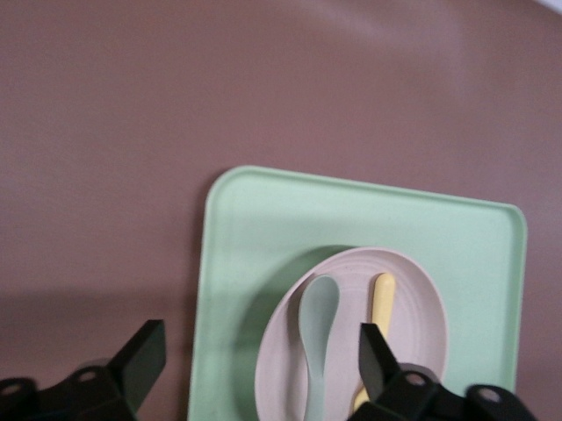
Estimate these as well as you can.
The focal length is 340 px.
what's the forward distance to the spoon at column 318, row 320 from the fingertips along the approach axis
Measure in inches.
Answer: 4.4 in
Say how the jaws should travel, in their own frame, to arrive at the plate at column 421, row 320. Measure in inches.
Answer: 5.7 in to the right, 2.2 in down, 6.3 in forward
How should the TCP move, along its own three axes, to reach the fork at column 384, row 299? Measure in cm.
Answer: 10.1 cm to the right, 2.7 cm down, 14.0 cm forward
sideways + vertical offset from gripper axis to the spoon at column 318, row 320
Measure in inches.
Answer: 1.5 in to the right, 1.4 in down
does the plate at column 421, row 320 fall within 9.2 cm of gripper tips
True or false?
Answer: false
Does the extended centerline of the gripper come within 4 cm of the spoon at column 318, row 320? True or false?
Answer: false
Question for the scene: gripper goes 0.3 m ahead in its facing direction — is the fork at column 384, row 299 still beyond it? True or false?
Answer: false
